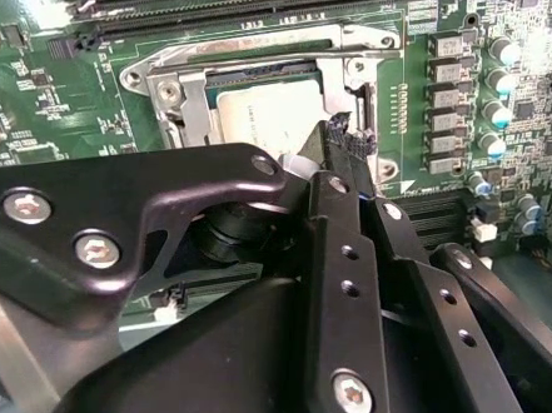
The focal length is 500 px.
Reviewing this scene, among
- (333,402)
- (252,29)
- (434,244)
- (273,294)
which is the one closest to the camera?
(333,402)

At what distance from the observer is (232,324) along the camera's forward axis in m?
0.079

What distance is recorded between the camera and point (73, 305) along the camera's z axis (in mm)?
71

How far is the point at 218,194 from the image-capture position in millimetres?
102

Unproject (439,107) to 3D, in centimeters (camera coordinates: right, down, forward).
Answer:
(6.5, -3.9, 19.1)

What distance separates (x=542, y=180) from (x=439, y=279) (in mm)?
153

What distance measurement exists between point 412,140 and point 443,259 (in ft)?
0.317

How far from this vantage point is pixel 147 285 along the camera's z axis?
0.105 metres

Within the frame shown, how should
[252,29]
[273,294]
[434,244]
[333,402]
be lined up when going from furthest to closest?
[434,244], [252,29], [273,294], [333,402]

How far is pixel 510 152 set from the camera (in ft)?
0.695

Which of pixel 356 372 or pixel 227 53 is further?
pixel 227 53

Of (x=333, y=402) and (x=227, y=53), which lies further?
(x=227, y=53)

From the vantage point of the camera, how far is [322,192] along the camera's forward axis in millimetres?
119

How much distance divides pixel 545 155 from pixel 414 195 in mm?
60

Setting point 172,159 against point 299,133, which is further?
point 299,133

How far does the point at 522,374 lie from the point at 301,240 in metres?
0.052

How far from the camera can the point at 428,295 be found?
0.094m

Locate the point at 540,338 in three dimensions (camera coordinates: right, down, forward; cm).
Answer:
(5.4, 2.7, 10.1)

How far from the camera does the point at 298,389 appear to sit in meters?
0.068

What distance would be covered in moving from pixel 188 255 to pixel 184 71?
8.6 cm

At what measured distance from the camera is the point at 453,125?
194 millimetres

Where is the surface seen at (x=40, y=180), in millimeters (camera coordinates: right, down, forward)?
(-38, -4, 81)

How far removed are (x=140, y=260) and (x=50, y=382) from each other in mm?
20
